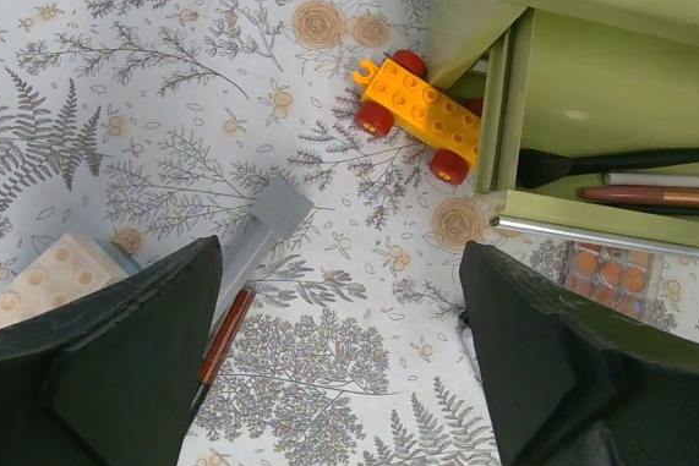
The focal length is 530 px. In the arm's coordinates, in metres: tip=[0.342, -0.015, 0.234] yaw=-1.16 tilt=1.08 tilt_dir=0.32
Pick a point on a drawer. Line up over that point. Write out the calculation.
Drawer: pixel (598, 89)
Where the gripper would land: (294, 280)
Offset right in the image ≈ 0.183 m
Offset up in the image ≈ 0.115 m
Image right, in the arm's axes = (cos(yaw), sin(yaw)) = (cos(-1.16), sin(-1.16)) = (0.399, -0.917)
Image up, in the arm's axes = (-sin(yaw), cos(yaw)) = (0.917, 0.399)
Move = offset right × image right + offset up × image up = 0.183 × (0.399, -0.917) + 0.115 × (0.917, 0.399) = (0.178, -0.122) m
Target = tip + move = (0.342, -0.015) + (0.178, -0.122) = (0.520, -0.137) m
Length of the move = √(0.178² + (-0.122)²) = 0.216 m
Lined up already (within 0.02 m)? 0.216 ≥ 0.02, so no
